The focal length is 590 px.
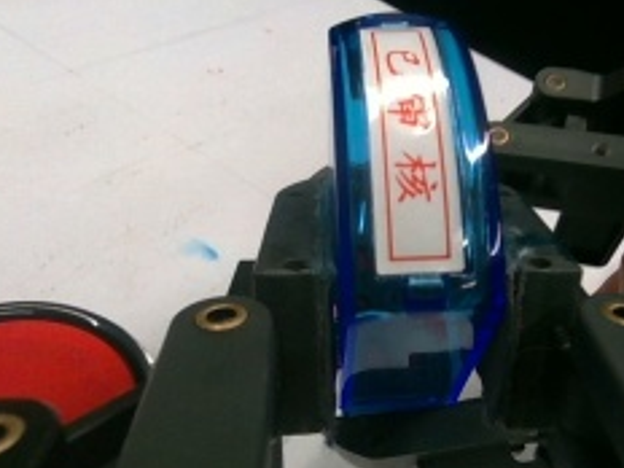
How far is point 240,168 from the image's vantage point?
265 millimetres

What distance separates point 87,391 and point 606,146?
0.469ft

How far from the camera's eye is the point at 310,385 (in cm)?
8.6

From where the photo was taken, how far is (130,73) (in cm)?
29.7

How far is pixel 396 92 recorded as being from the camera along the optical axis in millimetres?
97

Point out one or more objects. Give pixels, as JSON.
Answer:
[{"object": "blue see-through stamp", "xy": [412, 146]}]

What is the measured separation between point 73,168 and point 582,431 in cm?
21.2

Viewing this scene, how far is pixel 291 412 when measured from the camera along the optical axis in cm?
8.7

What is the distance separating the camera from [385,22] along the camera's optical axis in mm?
106

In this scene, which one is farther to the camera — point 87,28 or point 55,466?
point 87,28

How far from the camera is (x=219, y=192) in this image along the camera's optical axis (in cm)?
24.9

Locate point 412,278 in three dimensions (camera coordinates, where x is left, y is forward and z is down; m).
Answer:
(-0.015, 0.086, 0.007)

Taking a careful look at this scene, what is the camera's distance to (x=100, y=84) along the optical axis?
283 millimetres

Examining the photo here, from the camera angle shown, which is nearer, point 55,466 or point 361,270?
point 55,466

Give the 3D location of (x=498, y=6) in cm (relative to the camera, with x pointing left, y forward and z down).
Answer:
(-17.9, 55.4, -21.6)

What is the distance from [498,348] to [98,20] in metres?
0.308

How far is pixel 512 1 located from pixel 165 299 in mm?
486

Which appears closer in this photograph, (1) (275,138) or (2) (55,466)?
(2) (55,466)
